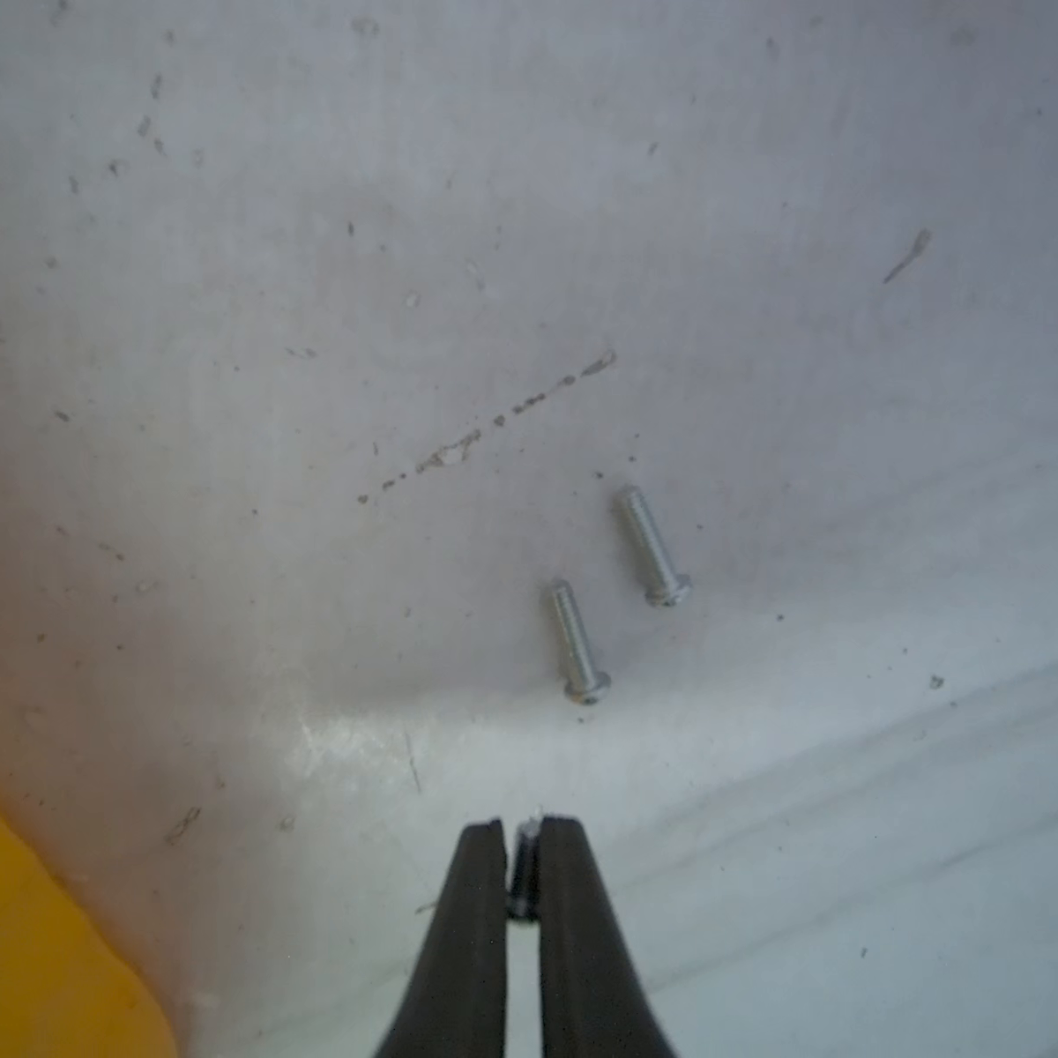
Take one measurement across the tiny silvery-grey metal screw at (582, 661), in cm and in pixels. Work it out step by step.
Actual size: about 2.5 cm
Opposite edges: (570, 585), (590, 703)
Size in pixels = sqrt((590 - 570)^2 + (703 - 585)^2) = 120 px
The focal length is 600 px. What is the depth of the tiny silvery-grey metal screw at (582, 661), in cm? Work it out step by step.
Distance from the camera = focal length * actual size / size in pixels = 600 * 2.5 / 120 = 12.5 cm
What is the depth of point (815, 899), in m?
0.15
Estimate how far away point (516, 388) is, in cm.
11.4
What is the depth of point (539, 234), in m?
0.11
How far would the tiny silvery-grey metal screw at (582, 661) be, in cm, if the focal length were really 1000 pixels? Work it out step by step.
Distance from the camera = focal length * actual size / size in pixels = 1000 * 2.5 / 120 = 20.8 cm
